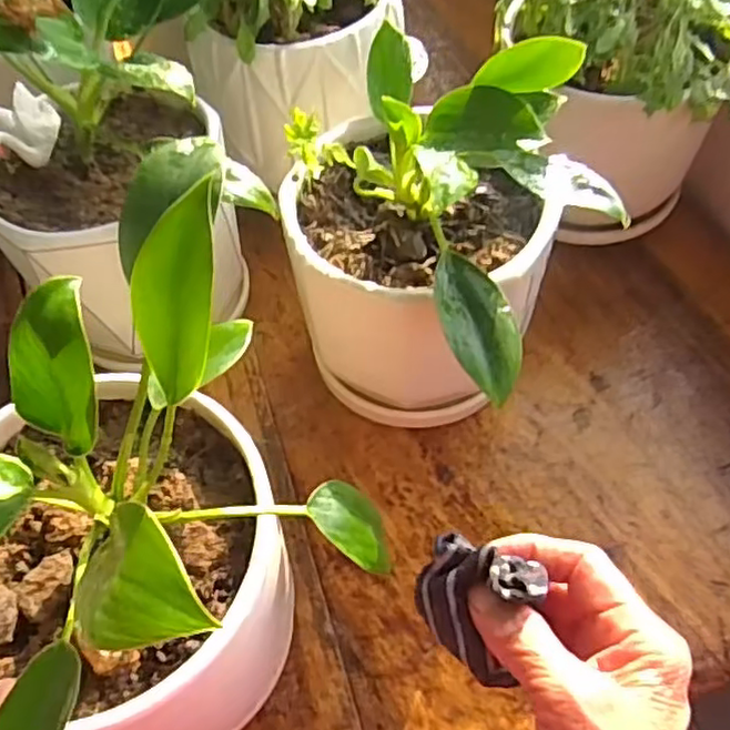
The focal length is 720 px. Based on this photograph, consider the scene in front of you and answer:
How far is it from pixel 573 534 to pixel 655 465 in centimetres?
6.5

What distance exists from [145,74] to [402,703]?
1.034 feet

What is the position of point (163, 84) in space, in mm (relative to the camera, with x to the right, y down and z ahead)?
(-92, -128, 330)

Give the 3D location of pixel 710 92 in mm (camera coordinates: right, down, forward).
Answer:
(183, -144, 393)

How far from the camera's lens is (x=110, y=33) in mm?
374

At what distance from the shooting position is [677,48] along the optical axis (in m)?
0.393

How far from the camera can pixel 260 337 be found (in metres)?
0.472

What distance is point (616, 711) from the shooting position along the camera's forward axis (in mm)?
232

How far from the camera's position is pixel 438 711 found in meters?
0.338

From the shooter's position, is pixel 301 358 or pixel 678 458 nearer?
pixel 678 458

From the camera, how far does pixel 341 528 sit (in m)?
0.266

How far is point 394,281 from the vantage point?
1.152 ft

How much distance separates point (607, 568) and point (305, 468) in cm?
19.2

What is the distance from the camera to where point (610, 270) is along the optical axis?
1.593 ft

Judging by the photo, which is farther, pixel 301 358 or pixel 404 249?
pixel 301 358

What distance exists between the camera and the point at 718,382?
17.19 inches

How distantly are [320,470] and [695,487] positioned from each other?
0.675ft

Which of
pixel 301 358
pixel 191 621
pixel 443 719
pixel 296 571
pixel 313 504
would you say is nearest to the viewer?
pixel 191 621

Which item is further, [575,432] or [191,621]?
[575,432]

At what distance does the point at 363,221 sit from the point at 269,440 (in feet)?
0.461

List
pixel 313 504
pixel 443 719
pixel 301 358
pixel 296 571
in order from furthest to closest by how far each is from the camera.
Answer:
pixel 301 358 → pixel 296 571 → pixel 443 719 → pixel 313 504

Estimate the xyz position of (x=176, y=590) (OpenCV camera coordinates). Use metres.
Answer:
(-0.042, 0.050, 0.159)

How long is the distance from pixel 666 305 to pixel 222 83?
31.4 centimetres
